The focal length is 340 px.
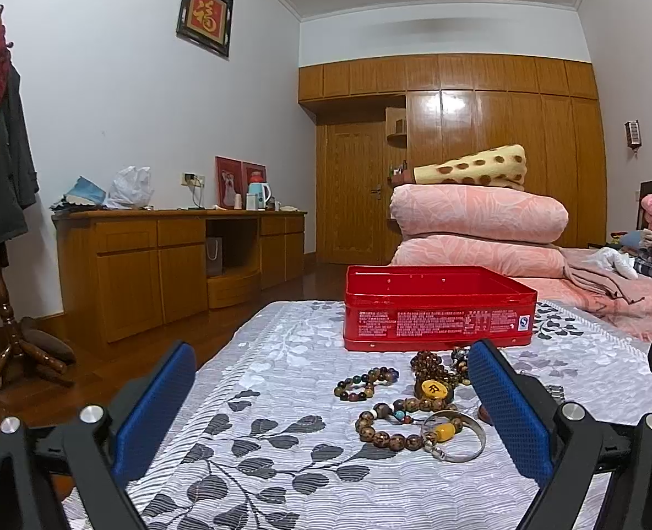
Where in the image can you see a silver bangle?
[453,437]

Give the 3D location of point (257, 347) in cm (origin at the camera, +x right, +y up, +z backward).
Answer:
(-8.2, -9.9, -39.1)

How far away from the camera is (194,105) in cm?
224.8

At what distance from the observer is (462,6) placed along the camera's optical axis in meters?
2.892

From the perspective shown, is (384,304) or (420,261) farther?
(420,261)

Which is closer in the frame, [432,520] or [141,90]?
[432,520]

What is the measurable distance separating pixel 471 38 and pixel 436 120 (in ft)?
3.798

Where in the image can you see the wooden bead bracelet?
[390, 426]

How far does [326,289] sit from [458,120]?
2244 mm

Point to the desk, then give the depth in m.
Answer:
(277, 503), 0.154 m

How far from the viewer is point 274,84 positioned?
3.252 m

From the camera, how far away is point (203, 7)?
2.064 meters

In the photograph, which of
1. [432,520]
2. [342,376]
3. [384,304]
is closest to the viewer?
[432,520]

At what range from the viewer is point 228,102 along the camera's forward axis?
102.97 inches

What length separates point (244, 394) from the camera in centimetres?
27.7

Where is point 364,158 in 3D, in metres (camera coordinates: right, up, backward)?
(0.475, 1.313, -4.044)

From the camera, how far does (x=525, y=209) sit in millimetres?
991

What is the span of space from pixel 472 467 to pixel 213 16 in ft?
10.523

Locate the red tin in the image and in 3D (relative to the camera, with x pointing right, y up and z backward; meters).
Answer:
(439, 308), at (0.130, -0.051, -0.371)

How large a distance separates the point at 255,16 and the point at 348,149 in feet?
6.646

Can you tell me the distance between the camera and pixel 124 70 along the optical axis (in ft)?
5.221
